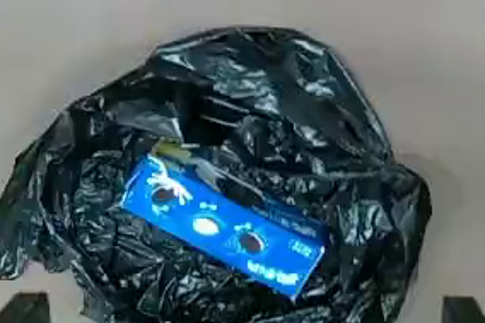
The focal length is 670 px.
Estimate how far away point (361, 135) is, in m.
0.566
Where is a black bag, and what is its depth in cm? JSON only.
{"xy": [299, 135], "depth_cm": 52.3}
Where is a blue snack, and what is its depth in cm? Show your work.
Pixel: (222, 217)
Opposite edges: (136, 169), (315, 266)
Size in pixels = √((315 − 136)² + (266 − 169)²) = 204 px
Real size ≈ 17.6 cm
Depth = focal length × real size ÷ size in pixels = 670 × 17.6 ÷ 204 = 57.8 cm
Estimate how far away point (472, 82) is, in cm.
61.8
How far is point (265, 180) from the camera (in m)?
0.612
